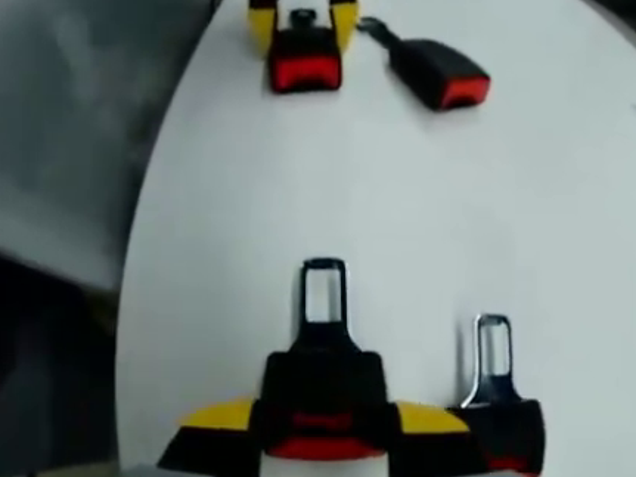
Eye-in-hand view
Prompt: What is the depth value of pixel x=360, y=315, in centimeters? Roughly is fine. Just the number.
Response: 14

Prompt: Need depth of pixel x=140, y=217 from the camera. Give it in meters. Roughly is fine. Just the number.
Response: 0.17

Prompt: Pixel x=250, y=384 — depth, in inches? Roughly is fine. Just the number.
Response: 5

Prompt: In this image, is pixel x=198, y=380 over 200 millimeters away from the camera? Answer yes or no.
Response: no

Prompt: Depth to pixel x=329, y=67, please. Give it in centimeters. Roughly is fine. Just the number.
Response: 19

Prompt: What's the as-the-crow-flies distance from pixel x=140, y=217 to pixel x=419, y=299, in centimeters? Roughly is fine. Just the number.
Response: 16

